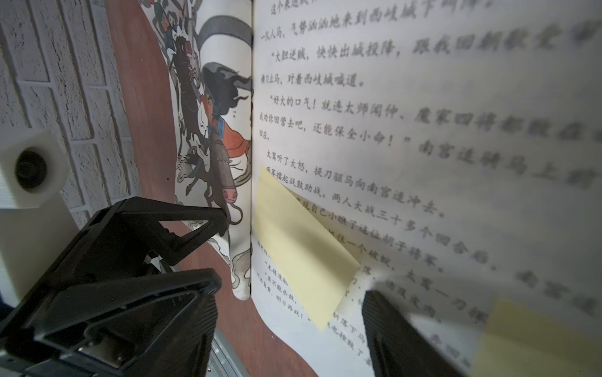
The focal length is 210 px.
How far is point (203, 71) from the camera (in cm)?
12.7
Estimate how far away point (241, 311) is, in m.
0.212
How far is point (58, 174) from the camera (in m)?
0.120
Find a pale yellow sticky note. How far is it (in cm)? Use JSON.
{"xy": [316, 264], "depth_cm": 11.5}
